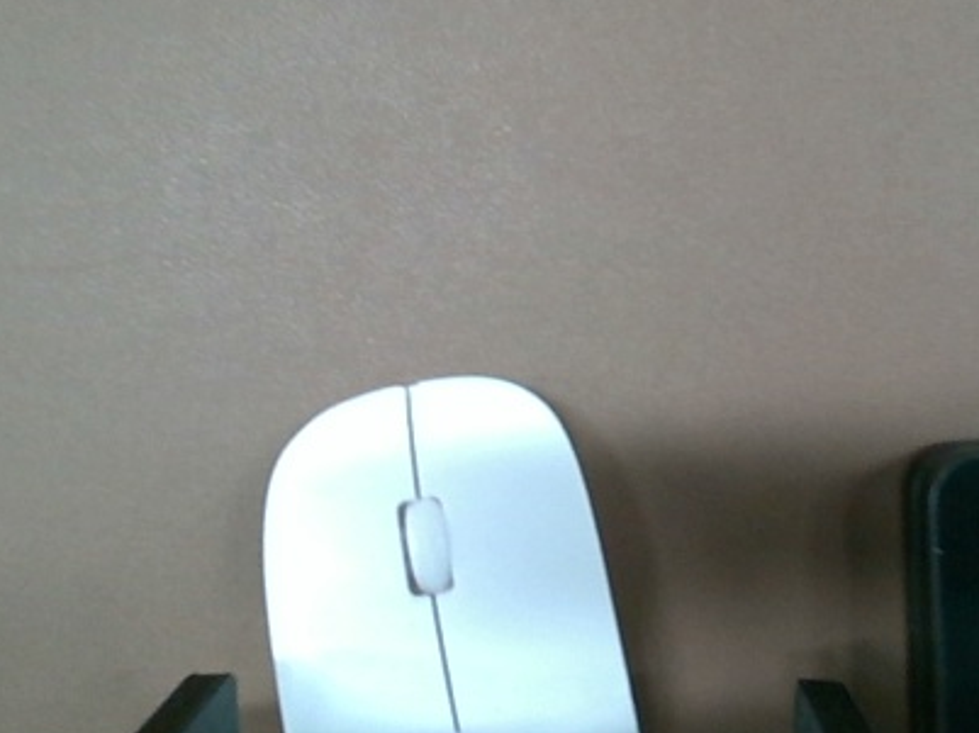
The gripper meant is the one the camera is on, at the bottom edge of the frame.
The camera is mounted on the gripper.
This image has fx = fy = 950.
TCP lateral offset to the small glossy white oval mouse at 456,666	1.0 cm left
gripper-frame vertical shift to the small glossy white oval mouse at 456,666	0.9 cm up
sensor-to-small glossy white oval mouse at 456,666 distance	15.8 cm
